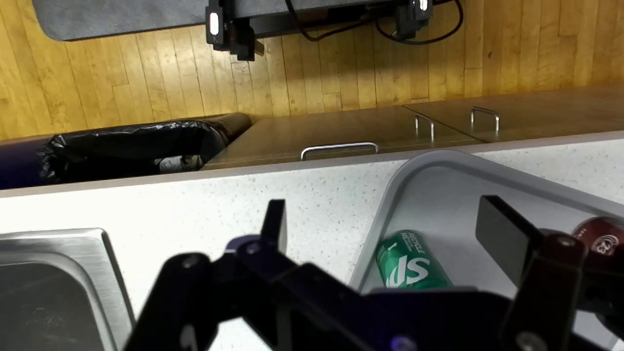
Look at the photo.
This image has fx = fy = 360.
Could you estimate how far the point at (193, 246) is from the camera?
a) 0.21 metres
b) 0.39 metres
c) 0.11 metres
b)
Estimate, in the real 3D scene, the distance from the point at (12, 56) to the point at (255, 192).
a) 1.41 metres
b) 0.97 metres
a)
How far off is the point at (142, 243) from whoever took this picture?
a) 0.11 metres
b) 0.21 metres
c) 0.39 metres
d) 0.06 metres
c)
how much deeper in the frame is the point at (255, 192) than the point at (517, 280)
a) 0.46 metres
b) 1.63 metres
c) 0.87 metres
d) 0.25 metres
d)
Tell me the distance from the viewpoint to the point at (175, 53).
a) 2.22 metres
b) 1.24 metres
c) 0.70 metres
b)
